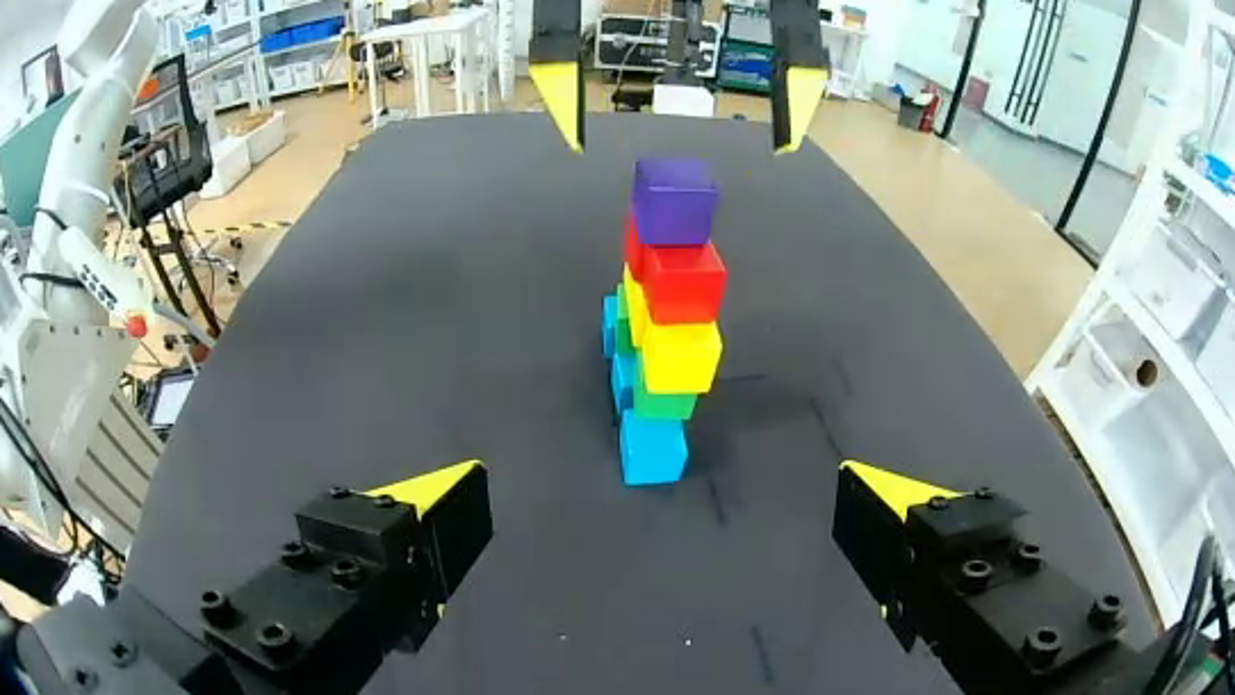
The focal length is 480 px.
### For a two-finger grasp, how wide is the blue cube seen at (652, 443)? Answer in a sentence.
A grasp on the blue cube seen at (652, 443) requires a jaw opening of about 0.033 m.

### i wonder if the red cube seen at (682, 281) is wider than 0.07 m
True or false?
false

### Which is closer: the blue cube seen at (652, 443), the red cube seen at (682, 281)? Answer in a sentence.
The blue cube seen at (652, 443) and the red cube seen at (682, 281) differ in depth, and the closer of them is the red cube.

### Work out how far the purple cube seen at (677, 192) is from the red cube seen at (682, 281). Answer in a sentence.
The estimated distance from the red cube seen at (682, 281) to the purple cube seen at (677, 192) is 0.037 m.

